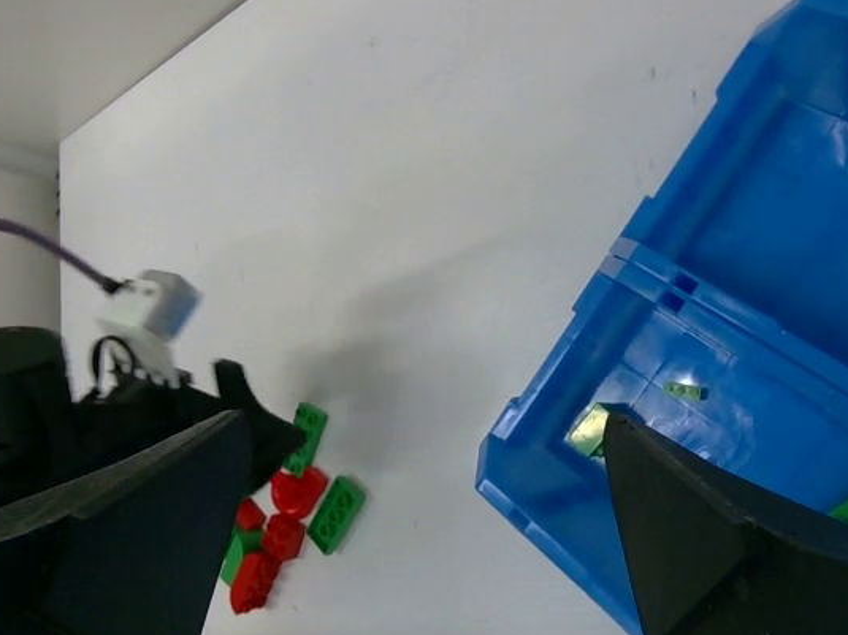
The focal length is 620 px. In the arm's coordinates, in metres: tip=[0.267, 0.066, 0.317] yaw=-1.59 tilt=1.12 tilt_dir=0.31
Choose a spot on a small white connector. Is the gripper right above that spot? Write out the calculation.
Small white connector: at (149, 307)
Spot straight below the gripper: (702, 438)
Error right in the picture ≈ -0.279 m
Error up in the picture ≈ 0.079 m
Picture right, in the arm's axes = (cos(yaw), sin(yaw)) = (cos(-1.59), sin(-1.59)) = (-0.019, -1.000)
Picture up, in the arm's axes = (-sin(yaw), cos(yaw)) = (1.000, -0.019)
Move = error right × picture right + error up × picture up = -0.279 × (-0.019, -1.000) + 0.079 × (1.000, -0.019) = (0.084, 0.277) m
New position = tip + move = (0.267, 0.066) + (0.084, 0.277) = (0.351, 0.343) m
Length of the move = √(0.084² + 0.277²) = 0.289 m
Lined up (within 0.02 m)? 0.289 ≥ 0.02, so no
